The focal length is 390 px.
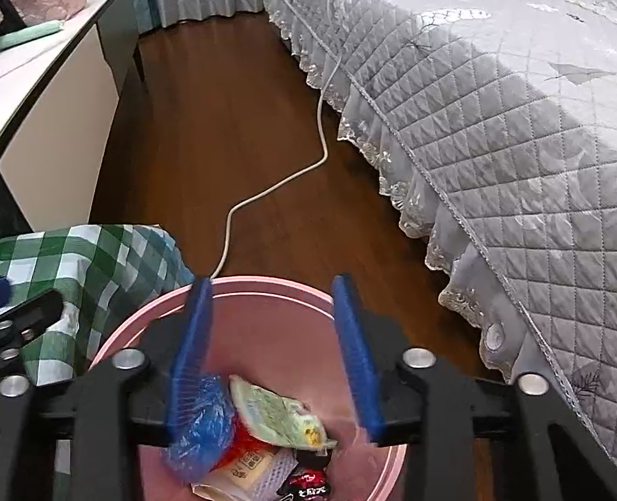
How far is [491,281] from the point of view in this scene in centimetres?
46.5

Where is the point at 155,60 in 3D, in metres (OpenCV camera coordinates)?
(-0.658, -0.812, 1.457)

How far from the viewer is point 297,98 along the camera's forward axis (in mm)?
1157

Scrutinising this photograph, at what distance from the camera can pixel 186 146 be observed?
1001mm

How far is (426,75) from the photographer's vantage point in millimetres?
483

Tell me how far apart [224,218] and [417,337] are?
456 mm

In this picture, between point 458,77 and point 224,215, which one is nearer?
point 458,77

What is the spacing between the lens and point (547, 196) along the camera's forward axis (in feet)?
1.096

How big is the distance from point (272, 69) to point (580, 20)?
1.072 meters

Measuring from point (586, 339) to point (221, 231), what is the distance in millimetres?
668

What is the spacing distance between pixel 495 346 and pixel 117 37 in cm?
109.5

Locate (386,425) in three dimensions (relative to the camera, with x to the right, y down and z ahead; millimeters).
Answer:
(16, 35, 71)

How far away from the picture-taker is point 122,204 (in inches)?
33.24

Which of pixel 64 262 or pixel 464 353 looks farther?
pixel 464 353

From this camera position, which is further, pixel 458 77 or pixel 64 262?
pixel 458 77

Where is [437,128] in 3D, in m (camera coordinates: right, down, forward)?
(0.180, -0.160, 0.498)

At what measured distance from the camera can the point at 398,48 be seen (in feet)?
1.727

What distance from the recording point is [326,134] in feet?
3.324

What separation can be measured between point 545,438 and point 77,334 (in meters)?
0.319

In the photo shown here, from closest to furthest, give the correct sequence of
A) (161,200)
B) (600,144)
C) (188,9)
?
(600,144) < (161,200) < (188,9)

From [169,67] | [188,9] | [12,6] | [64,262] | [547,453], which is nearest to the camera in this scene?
[547,453]

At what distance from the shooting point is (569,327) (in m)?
0.331

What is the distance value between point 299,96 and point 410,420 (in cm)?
120.6
